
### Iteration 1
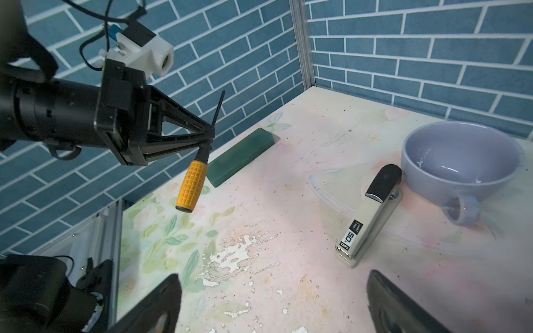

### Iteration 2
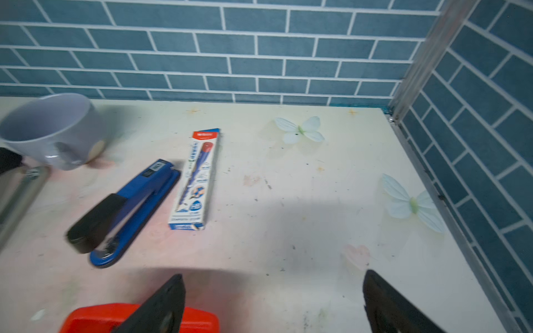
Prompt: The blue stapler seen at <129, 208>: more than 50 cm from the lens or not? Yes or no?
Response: no

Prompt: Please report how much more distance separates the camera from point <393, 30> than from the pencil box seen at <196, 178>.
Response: 6.7 cm

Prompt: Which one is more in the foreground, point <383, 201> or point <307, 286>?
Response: point <307, 286>

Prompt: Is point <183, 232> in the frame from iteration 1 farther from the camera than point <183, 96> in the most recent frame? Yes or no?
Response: no

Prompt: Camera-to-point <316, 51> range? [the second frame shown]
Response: 40.2 cm

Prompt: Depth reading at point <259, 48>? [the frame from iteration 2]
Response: 39.6 cm

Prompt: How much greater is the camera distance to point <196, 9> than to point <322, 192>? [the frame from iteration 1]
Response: 9.5 cm

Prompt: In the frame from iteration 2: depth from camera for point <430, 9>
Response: 35.2 cm

